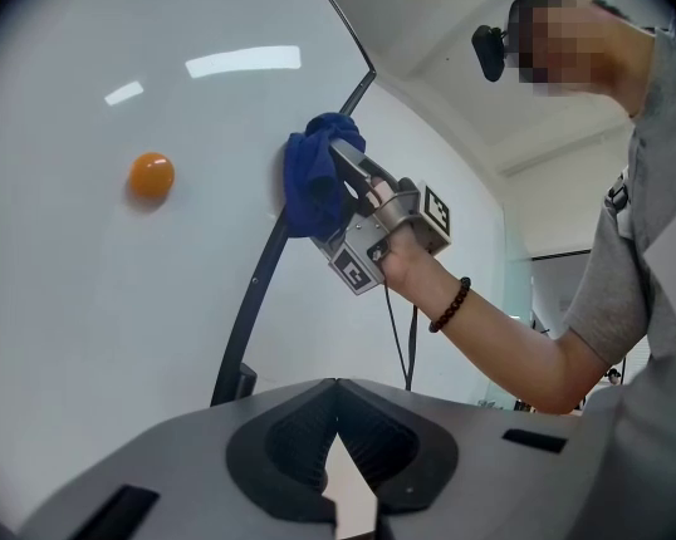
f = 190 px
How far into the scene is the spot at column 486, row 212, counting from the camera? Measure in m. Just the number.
1.279

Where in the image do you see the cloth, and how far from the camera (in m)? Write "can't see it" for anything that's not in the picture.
column 316, row 178, 0.200m

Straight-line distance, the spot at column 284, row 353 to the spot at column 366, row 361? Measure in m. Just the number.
0.285

